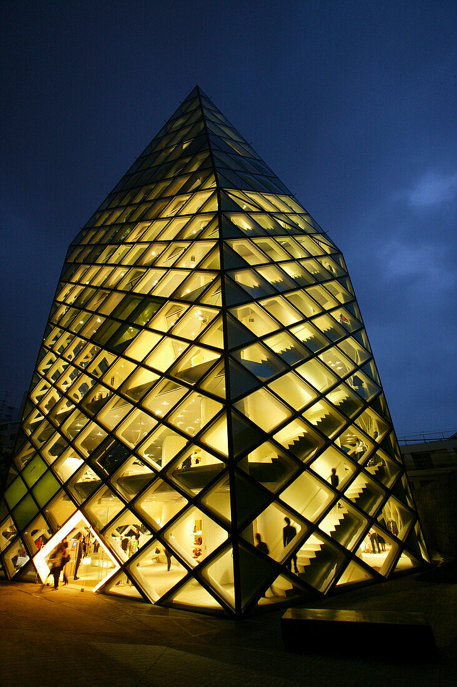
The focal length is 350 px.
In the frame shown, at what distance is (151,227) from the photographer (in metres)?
17.5

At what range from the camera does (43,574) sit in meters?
11.2

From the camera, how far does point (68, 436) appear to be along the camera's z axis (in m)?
13.2

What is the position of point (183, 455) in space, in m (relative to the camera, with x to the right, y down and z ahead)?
(-1.20, 3.02, 9.48)

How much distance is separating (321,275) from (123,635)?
14445mm

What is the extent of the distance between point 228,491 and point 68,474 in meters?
7.00

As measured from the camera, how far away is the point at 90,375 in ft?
45.9

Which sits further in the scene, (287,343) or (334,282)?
(334,282)

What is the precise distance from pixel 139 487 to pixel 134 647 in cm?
492

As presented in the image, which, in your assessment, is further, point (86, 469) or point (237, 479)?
point (86, 469)

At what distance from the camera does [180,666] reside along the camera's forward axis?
4.63 m

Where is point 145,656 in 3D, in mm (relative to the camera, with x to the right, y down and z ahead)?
(-1170, 4388, 4945)

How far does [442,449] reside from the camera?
2970 cm

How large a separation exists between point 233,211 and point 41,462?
41.0ft

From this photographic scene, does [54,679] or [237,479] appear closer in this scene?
[54,679]

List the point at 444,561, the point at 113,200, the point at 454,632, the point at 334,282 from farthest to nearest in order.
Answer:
the point at 113,200
the point at 334,282
the point at 444,561
the point at 454,632

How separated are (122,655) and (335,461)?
7.62 m

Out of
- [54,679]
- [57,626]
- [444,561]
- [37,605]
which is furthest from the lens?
[444,561]

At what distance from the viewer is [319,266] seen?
16672 millimetres

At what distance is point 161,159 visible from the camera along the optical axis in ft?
72.3

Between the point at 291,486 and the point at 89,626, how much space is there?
18.1ft

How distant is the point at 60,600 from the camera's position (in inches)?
348

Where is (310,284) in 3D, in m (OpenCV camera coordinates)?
(3.49, -2.51, 14.98)
